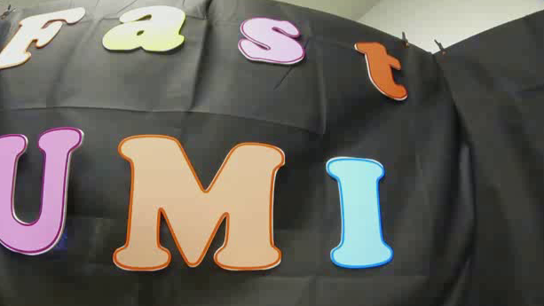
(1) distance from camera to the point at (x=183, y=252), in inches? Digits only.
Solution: 20.3
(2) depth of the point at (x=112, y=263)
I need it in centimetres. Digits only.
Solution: 47.1
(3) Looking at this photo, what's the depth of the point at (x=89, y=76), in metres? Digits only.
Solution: 0.611
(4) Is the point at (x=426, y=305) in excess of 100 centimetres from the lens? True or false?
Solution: false
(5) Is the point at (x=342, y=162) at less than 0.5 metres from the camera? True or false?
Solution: false
